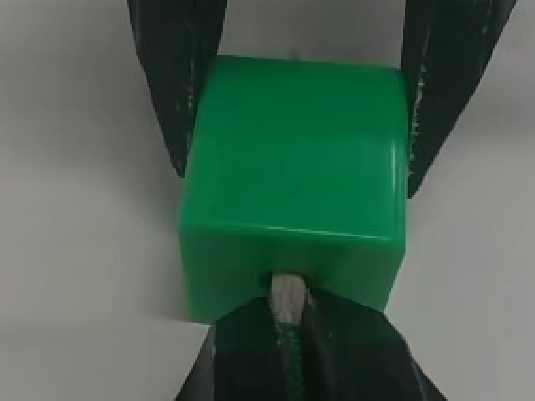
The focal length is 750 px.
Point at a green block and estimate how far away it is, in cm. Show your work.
Position in the image: (295, 176)
Edges: (185, 188), (404, 194)
Size in the image = sqrt((404 - 185)^2 + (194 - 188)^2) = 219 px
True size ≈ 2.8 cm
Depth = focal length * true size / size in the image = 750 * 2.8 / 219 = 9.6 cm
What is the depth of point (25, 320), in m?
0.109
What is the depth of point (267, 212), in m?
0.093
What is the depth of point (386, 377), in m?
0.072
